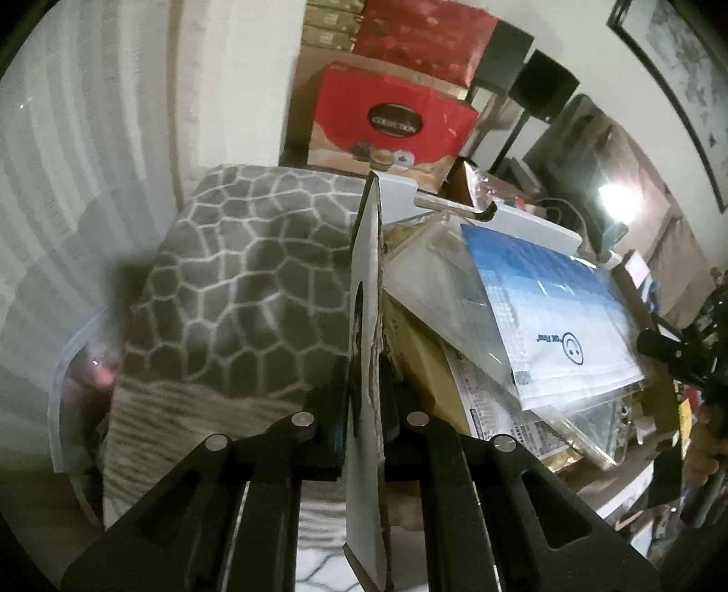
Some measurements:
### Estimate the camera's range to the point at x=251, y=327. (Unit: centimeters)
About 17.3 centimeters.

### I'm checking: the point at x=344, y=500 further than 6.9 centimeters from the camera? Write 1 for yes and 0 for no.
1

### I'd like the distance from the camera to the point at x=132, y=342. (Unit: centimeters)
About 14.2 centimeters.

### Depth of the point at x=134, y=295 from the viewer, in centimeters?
About 33.0 centimeters.

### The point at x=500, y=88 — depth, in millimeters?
About 527 millimeters.

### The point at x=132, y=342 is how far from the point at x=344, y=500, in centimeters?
About 16.9 centimeters.

